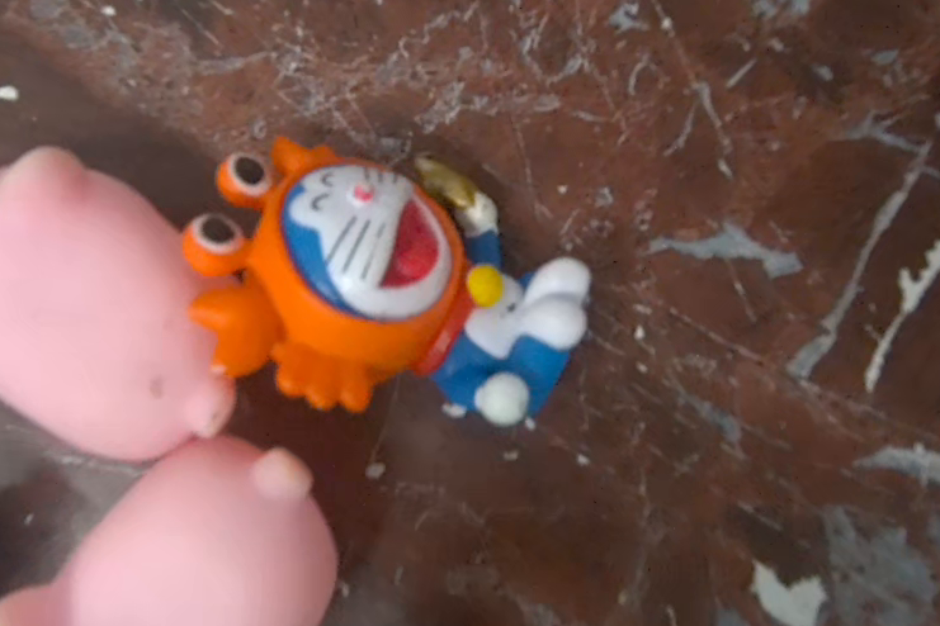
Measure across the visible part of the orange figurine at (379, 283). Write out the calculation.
Real size ≈ 5.0 cm
Opposite edges: (190, 261), (584, 307)
Size in the image = √((584 - 190)² + (307 - 261)²) = 397 px
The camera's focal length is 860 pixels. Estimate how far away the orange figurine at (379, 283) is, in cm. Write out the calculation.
Depth = focal length × real size / size in the image = 860 × 5.0 / 397 = 10.8 cm
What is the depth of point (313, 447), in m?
0.13
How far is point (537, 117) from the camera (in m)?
0.13
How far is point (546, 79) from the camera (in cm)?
13.4
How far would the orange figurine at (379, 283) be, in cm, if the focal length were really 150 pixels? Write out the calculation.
Depth = focal length × real size / size in the image = 150 × 5.0 / 397 = 1.9 cm
